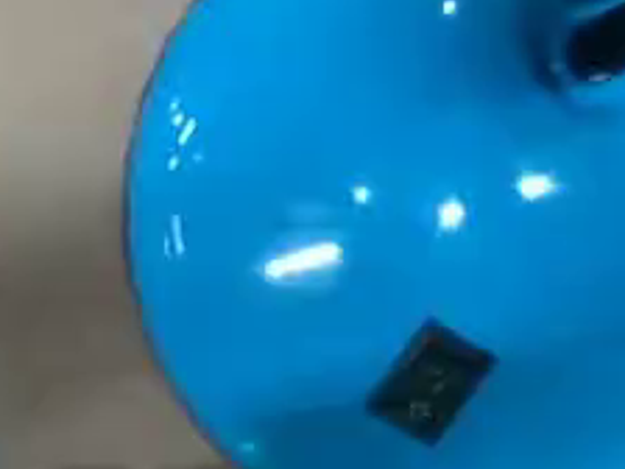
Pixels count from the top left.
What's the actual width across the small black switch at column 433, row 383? 20 millimeters.
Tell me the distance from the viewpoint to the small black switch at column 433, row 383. 190 millimeters.
